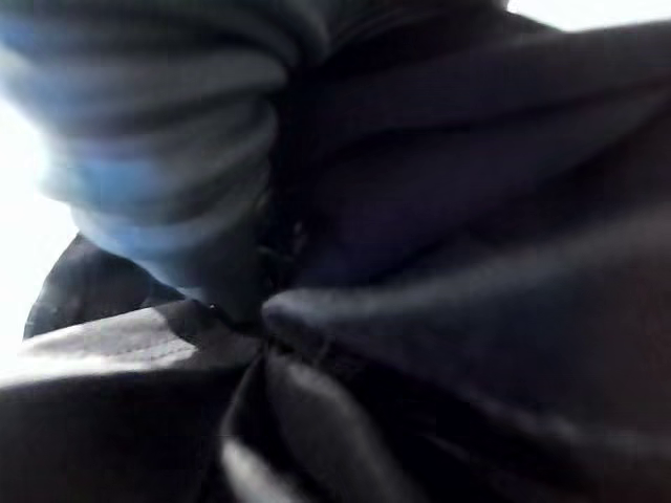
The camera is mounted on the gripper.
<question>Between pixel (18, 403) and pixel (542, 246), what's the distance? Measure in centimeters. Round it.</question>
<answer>Best guess: 9 centimeters.</answer>
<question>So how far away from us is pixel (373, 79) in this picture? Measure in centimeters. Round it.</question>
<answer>Somewhere near 6 centimeters.</answer>
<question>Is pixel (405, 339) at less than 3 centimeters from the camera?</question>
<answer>No.</answer>
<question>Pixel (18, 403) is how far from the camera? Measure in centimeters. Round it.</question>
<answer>It's 5 centimeters away.</answer>
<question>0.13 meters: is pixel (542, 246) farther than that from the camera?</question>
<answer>No.</answer>
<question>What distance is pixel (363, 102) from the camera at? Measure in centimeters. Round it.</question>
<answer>That's 7 centimeters.</answer>
